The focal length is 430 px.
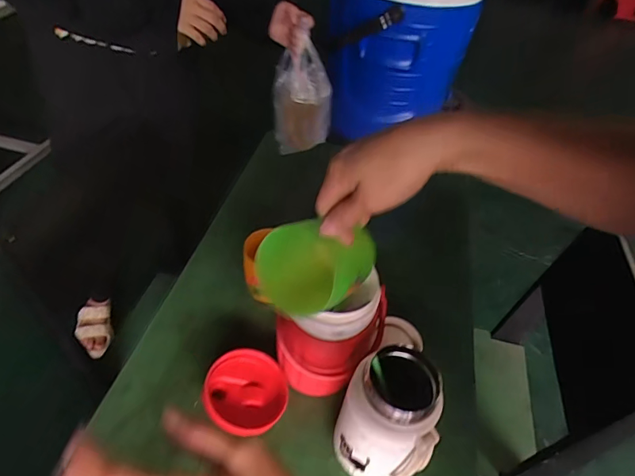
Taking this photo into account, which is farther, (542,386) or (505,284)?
(505,284)

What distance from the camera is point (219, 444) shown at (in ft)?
0.830

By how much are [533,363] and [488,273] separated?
1.457ft

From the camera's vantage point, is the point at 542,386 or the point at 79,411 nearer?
the point at 79,411

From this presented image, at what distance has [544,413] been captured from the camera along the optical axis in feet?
4.343

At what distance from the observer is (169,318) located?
2.032 feet

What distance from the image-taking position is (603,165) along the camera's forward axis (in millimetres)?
283

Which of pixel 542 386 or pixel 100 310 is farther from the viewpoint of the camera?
pixel 542 386

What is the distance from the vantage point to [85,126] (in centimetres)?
85.2

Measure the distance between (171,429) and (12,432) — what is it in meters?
1.090

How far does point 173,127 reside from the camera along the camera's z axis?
2.867 ft

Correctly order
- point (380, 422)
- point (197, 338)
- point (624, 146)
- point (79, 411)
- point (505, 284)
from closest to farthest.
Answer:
point (624, 146) → point (380, 422) → point (197, 338) → point (79, 411) → point (505, 284)

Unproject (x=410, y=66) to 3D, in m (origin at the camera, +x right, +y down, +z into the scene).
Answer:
(0.195, -0.359, 0.903)

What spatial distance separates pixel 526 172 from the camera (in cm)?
29.3

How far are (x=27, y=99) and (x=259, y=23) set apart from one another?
1.497ft

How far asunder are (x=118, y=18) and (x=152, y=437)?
2.034ft

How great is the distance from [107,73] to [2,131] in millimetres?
1053

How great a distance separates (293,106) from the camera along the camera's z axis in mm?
833

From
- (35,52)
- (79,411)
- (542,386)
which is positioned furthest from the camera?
(542,386)

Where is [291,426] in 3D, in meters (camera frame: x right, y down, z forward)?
(-0.033, 0.247, 0.562)

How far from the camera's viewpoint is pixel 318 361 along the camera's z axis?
1.731 ft

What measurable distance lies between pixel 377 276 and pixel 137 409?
0.351m

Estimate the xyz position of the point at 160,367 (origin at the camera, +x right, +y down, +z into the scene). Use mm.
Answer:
(-216, 178, 592)
